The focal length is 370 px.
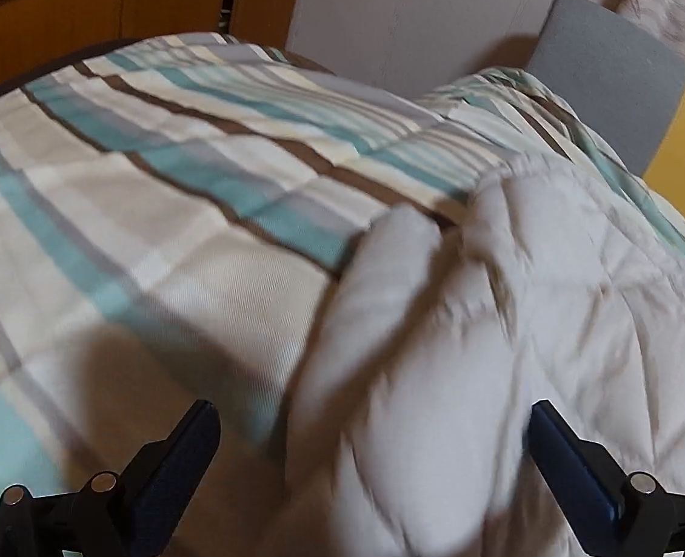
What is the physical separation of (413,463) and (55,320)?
6.86 inches

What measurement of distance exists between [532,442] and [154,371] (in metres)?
0.14

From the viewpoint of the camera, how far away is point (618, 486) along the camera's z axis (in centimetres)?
5.7

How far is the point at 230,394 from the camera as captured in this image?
0.14 metres

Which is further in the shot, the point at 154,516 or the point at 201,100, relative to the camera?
the point at 201,100

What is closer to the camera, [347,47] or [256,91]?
[256,91]

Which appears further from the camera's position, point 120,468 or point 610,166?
point 610,166

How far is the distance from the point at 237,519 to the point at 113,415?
6.5 centimetres

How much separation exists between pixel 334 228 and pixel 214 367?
0.11 meters

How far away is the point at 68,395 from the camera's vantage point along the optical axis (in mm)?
122

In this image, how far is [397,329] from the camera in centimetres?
14.6

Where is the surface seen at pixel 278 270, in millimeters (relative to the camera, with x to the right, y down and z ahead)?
(-34, -4, 195)

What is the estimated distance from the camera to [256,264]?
19.6cm

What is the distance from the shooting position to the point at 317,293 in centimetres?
18.9

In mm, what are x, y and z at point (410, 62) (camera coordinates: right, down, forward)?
(223, -770, 1163)

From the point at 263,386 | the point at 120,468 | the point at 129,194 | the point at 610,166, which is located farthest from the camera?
the point at 610,166

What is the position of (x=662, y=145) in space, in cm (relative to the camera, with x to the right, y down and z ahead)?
(75.1, -34.1, 61.3)

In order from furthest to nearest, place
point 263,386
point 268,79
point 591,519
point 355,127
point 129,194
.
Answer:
point 268,79 → point 355,127 → point 129,194 → point 263,386 → point 591,519

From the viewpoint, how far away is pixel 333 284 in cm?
19.5

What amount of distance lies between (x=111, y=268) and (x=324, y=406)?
0.14m

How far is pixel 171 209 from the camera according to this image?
21.5 cm

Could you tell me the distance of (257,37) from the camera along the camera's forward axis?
1.19m

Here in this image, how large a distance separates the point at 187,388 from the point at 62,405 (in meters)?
0.06
